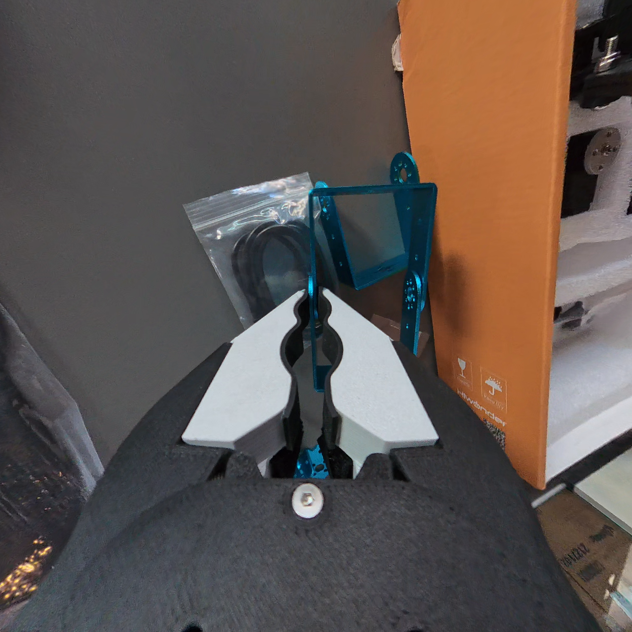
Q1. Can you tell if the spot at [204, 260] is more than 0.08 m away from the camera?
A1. yes

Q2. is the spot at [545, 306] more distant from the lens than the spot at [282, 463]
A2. no

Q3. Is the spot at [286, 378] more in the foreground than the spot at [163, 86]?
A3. yes

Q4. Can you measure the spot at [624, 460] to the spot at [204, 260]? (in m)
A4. about 3.140 m

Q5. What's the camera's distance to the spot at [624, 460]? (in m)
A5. about 1.950 m

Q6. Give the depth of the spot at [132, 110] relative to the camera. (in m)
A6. about 0.125 m

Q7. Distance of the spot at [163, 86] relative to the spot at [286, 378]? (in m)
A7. about 0.150 m

